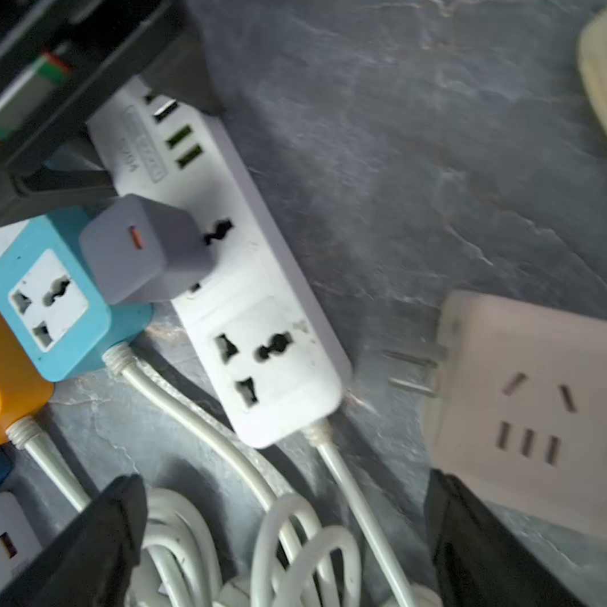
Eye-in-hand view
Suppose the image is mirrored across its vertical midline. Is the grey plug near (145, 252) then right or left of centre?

right

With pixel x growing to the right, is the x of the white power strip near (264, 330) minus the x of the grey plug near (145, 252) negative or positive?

positive

